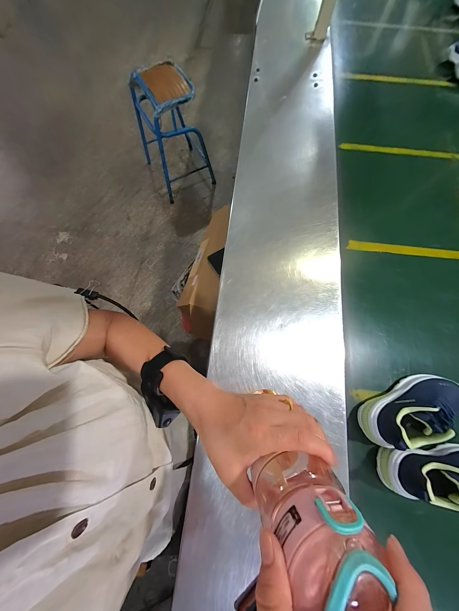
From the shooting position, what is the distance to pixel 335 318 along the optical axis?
1.450ft

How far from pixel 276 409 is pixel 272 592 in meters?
0.12

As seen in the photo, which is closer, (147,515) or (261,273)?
(147,515)

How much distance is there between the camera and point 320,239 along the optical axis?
495mm

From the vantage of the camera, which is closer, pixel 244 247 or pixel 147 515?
pixel 147 515

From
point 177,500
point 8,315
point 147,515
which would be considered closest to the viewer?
point 8,315

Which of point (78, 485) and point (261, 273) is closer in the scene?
point (78, 485)

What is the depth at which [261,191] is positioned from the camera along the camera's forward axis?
1.765 ft

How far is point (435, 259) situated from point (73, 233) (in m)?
1.62

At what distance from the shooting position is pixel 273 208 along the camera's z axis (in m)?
0.53

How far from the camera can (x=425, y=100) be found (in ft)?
2.40

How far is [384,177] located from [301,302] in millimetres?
751

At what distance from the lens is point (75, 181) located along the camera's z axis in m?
1.36

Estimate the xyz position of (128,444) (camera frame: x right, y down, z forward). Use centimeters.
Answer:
(-10.3, 14.2, 21.5)

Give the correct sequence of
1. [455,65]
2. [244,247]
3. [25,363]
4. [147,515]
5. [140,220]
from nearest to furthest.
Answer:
1. [25,363]
2. [147,515]
3. [244,247]
4. [455,65]
5. [140,220]

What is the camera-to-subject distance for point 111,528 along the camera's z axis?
0.20 m

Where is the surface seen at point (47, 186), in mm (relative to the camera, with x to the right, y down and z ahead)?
(-1207, -788, 1392)

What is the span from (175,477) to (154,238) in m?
1.19

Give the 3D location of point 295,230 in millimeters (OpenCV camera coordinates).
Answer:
(163, -183, 514)

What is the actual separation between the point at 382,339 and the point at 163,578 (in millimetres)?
1194

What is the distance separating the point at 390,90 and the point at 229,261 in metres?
0.90

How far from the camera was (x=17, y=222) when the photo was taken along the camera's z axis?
1249 millimetres

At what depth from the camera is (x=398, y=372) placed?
43.3cm
